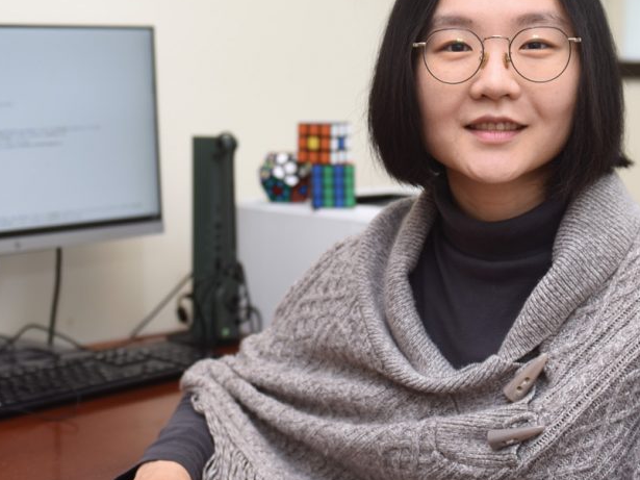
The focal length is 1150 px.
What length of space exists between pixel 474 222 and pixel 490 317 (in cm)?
11

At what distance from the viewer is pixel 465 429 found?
118 centimetres

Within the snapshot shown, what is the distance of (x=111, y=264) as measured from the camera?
2.06 metres

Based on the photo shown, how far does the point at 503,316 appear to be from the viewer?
128 centimetres

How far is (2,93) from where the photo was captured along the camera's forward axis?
1709 millimetres

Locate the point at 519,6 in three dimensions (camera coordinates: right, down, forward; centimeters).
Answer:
(21, -25, 123)

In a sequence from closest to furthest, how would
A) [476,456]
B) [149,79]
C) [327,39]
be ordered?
[476,456]
[149,79]
[327,39]

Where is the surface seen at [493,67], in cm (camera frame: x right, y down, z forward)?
(18, -18, 122)

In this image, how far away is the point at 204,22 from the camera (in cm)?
212

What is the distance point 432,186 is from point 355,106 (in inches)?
40.1

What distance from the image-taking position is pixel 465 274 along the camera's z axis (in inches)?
52.0

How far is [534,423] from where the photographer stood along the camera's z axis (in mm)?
1130

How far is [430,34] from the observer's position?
1277 millimetres

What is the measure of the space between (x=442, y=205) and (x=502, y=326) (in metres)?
0.17

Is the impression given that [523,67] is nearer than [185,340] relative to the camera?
Yes

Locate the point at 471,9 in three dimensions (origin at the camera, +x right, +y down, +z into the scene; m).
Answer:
(0.16, -0.25, 1.24)

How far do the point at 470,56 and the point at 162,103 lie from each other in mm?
941

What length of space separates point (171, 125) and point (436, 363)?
0.99 m

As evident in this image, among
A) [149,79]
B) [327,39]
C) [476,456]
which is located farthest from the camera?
[327,39]

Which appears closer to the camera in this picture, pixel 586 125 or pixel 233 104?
pixel 586 125

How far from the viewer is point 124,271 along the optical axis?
207 centimetres

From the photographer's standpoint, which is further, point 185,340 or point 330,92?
point 330,92

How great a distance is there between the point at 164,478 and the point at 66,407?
396mm
